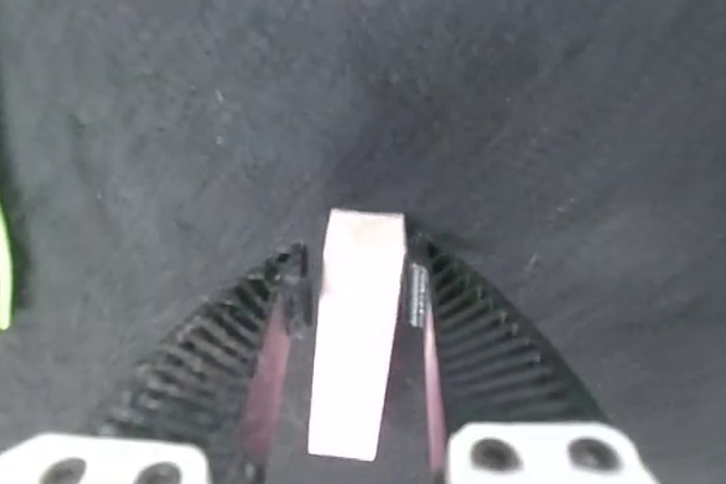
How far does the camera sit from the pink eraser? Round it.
Around 0.12 m.
